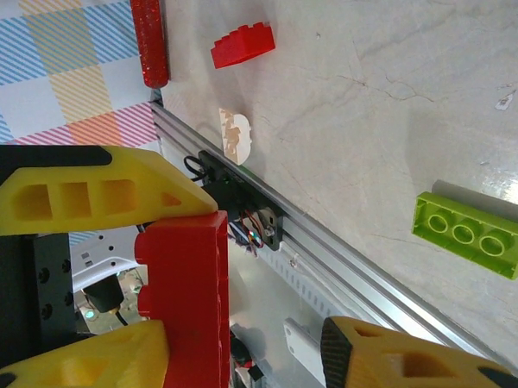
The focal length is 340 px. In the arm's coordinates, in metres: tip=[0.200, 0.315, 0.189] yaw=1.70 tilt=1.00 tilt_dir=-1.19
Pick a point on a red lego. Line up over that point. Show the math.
Red lego: pixel (248, 42)
Spot straight below the gripper: (243, 335)
Error right in the image ≈ -0.219 m
Error up in the image ≈ 0.015 m
Image right, in the arm's axes = (cos(yaw), sin(yaw)) = (cos(1.70), sin(1.70)) = (-0.129, 0.992)
Image up, in the arm's axes = (-sin(yaw), cos(yaw)) = (-0.992, -0.129)
Move = error right × image right + error up × image up = -0.219 × (-0.129, 0.992) + 0.015 × (-0.992, -0.129) = (0.013, -0.219) m
Target = tip + move = (0.200, 0.315) + (0.013, -0.219) = (0.213, 0.096) m
Distance to move = √(0.013² + (-0.219)²) = 0.219 m
Lined up before the move (within 0.02 m)? 0.219 ≥ 0.02, so no
